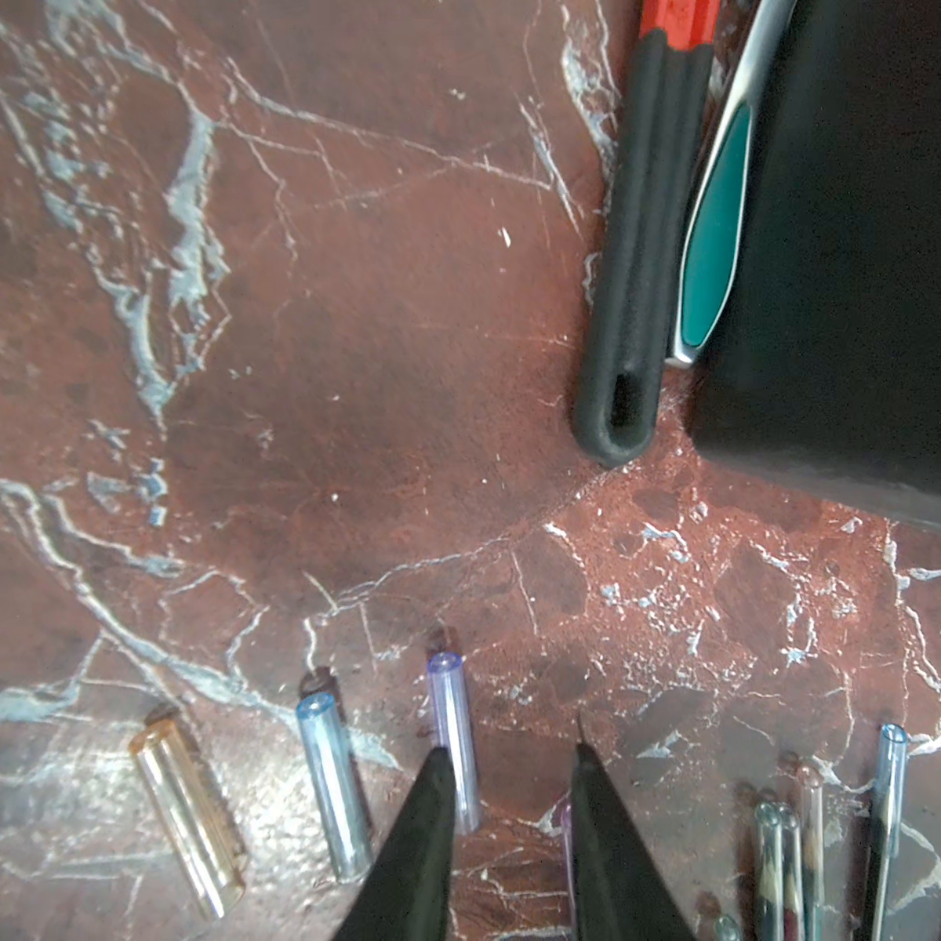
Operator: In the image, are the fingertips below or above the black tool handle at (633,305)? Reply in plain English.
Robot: In the image, the fingertips are below the black tool handle at (633,305).
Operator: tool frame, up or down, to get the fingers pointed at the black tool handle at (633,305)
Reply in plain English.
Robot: The gripper should go up.
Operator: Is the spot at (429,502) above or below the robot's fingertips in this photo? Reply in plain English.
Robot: In the photo, the spot at (429,502) is above the robot's fingertips.
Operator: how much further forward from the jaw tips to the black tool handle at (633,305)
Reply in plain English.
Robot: Close to 8.6 centimetres.
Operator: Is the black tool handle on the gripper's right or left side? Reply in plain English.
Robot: From what I can see, right.
